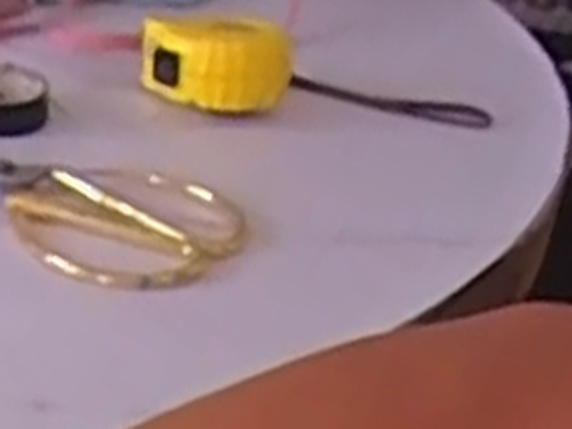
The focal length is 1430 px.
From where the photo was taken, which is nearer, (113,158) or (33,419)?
(33,419)

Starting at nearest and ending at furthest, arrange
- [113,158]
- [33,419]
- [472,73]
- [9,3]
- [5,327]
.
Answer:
[33,419]
[5,327]
[113,158]
[9,3]
[472,73]

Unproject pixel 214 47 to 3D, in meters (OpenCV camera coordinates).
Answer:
(-0.036, -0.083, 0.715)

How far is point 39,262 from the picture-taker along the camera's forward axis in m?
0.570

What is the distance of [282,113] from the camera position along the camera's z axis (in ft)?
2.479

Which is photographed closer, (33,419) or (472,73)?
(33,419)

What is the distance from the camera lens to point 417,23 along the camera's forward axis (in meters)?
0.935

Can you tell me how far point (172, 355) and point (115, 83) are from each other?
0.265m

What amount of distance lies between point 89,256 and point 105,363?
0.273 ft

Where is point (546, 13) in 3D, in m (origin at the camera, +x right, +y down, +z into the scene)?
(0.288, -0.224, 1.642)

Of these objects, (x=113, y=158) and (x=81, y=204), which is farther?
(x=113, y=158)

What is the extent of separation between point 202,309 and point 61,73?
235 mm

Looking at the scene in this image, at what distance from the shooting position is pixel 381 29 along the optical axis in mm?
944

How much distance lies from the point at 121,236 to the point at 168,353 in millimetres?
88

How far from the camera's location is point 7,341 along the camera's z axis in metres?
0.511

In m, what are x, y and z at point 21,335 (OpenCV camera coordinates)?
(-0.097, 0.044, 0.516)

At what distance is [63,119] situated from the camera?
2.321 feet

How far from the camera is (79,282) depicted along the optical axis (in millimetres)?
558

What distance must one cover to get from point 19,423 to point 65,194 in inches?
6.60

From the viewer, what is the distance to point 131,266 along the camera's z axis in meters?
0.572

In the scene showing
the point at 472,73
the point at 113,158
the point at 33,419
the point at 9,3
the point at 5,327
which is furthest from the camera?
the point at 472,73

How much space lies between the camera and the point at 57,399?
477 millimetres

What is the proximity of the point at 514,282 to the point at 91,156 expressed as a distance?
20.5 cm
